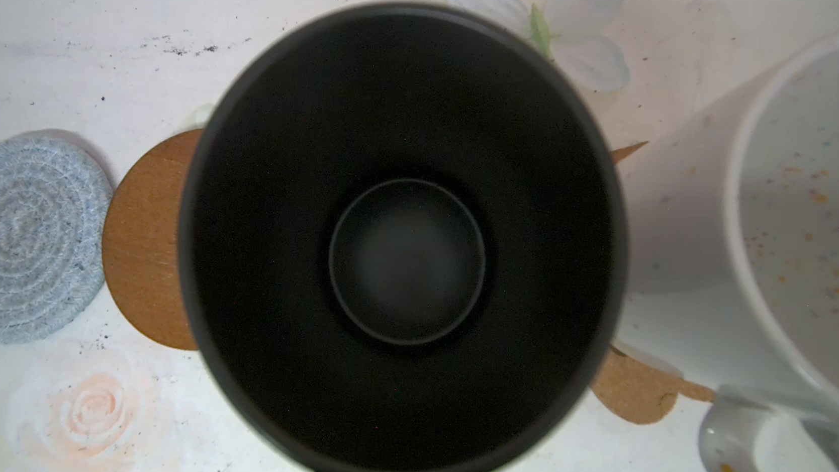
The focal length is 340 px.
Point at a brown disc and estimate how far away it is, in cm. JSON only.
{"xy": [145, 206], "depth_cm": 17.9}
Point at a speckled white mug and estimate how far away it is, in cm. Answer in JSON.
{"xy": [751, 306], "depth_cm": 7.1}
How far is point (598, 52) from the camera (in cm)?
18.7
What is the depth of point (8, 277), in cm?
18.4
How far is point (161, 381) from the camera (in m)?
0.177
